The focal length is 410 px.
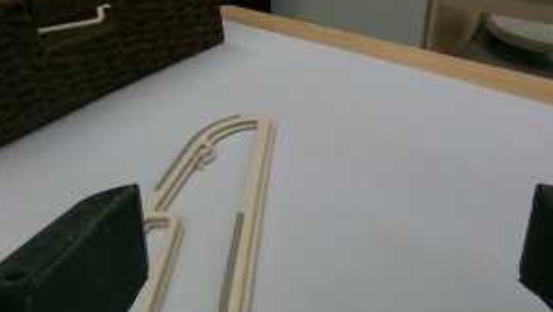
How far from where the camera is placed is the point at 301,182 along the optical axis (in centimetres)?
33.1

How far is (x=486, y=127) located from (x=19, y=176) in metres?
0.42

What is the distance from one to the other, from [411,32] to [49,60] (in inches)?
52.90

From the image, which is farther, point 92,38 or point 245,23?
point 245,23

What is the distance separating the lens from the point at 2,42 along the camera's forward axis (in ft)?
1.24

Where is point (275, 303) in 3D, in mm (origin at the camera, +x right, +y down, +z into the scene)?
(0, 91, 246)

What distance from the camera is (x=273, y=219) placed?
0.30 m

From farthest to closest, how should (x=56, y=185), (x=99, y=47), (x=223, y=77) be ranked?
(x=223, y=77)
(x=99, y=47)
(x=56, y=185)

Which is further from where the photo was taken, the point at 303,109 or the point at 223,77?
the point at 223,77

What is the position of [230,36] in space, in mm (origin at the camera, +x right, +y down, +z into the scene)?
(-64, -169, 587)

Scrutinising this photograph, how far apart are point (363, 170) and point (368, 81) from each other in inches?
6.07

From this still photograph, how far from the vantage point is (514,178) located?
1.018 ft

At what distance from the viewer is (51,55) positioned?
1.352 feet

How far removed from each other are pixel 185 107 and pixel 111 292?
0.38 m

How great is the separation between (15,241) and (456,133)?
0.37 metres

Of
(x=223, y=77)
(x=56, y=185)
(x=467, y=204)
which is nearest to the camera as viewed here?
(x=467, y=204)

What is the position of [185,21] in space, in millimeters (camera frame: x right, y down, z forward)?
(-110, -165, 513)

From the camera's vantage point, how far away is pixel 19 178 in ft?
1.21

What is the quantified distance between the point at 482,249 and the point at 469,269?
2.1 cm

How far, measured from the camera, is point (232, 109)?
43.1cm

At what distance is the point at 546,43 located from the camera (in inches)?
62.24

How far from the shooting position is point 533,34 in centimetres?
162.1

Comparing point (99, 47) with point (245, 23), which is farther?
point (245, 23)
